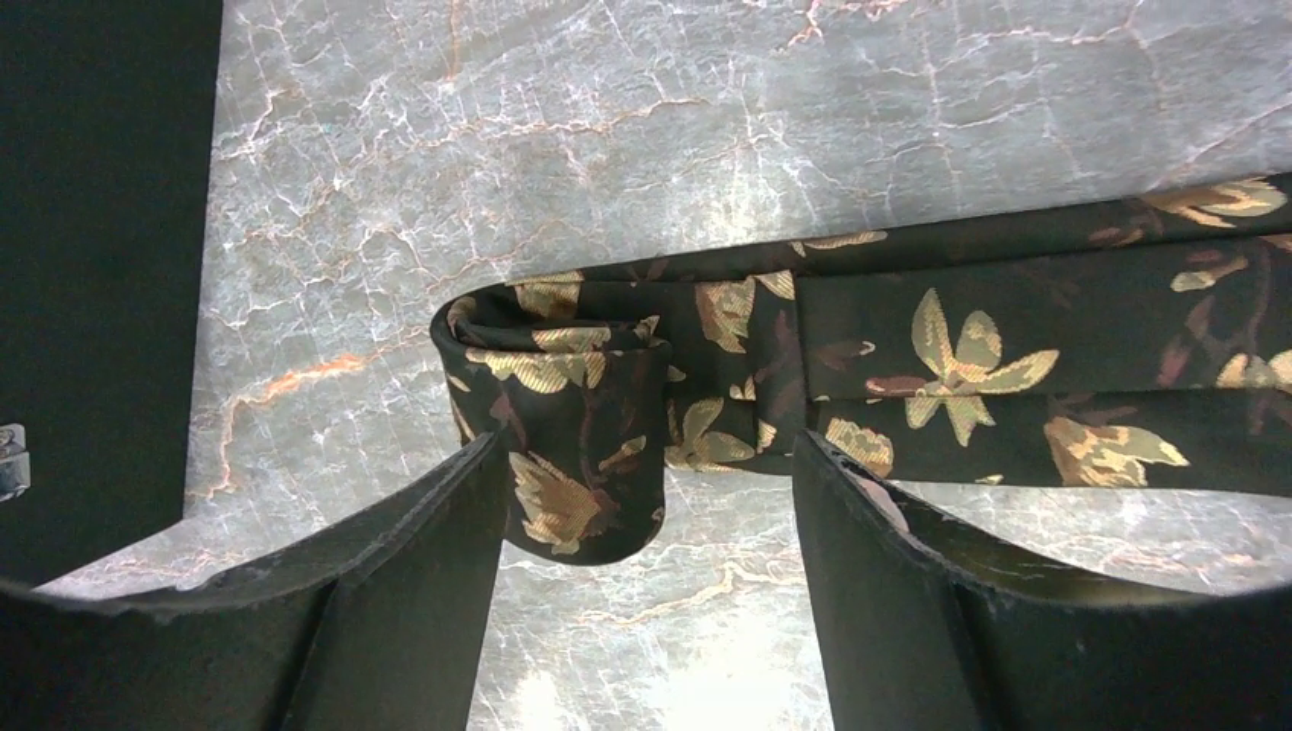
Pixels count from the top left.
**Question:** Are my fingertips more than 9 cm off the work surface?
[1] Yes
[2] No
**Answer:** [2] No

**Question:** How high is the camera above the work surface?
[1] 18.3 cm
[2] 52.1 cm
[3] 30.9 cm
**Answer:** [1] 18.3 cm

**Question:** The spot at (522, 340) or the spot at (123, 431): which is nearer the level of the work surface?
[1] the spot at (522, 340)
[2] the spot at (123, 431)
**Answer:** [2] the spot at (123, 431)

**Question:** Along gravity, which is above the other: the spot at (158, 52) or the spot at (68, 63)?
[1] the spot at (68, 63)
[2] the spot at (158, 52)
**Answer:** [1] the spot at (68, 63)

